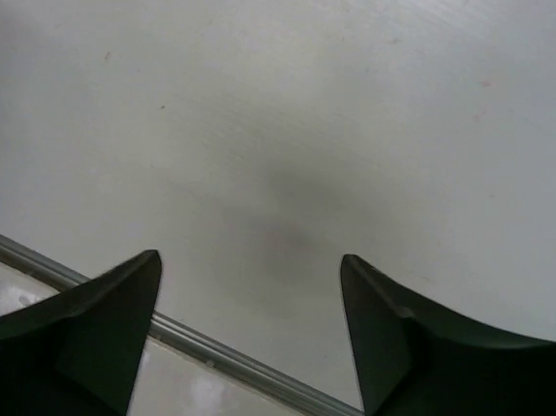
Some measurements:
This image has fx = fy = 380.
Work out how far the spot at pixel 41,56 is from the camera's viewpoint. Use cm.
28.3cm
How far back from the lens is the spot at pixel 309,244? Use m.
0.311m
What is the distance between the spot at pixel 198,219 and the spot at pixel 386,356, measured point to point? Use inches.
9.6in
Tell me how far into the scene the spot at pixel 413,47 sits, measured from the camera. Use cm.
24.8cm
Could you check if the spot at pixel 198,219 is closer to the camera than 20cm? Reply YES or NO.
NO
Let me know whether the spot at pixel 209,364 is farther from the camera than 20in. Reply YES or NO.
NO
